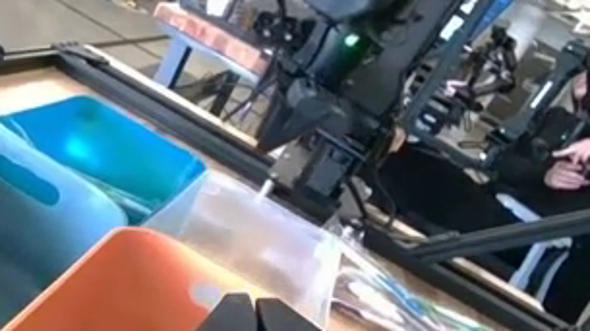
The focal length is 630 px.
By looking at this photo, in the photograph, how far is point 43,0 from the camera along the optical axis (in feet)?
15.726

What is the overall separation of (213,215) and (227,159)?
0.246m

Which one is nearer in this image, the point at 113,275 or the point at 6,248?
the point at 113,275

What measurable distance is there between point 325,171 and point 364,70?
0.401ft

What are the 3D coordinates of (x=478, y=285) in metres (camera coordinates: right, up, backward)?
(0.226, -0.152, -0.819)

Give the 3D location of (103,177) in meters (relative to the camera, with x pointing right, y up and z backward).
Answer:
(-0.171, -0.010, -0.543)

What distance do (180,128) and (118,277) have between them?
1.520 ft

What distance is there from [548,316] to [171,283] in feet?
2.073

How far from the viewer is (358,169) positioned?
769 millimetres

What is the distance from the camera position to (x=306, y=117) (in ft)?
2.007

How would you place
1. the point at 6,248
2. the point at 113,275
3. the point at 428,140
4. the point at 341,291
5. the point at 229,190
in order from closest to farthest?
the point at 113,275 < the point at 6,248 < the point at 229,190 < the point at 341,291 < the point at 428,140

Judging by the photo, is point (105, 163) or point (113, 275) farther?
point (105, 163)

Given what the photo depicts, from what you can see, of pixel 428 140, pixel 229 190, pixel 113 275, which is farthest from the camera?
pixel 428 140

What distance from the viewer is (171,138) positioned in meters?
0.764

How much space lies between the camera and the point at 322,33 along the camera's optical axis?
0.585 meters

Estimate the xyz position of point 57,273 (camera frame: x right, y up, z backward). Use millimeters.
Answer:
(-144, -65, -360)

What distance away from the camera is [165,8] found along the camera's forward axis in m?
1.833

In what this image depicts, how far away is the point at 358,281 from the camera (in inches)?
24.91

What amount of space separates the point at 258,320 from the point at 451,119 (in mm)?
2423

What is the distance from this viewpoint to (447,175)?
2061 mm

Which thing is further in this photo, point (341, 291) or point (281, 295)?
point (341, 291)

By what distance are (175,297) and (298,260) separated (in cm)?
20.8

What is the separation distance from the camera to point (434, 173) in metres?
2.047
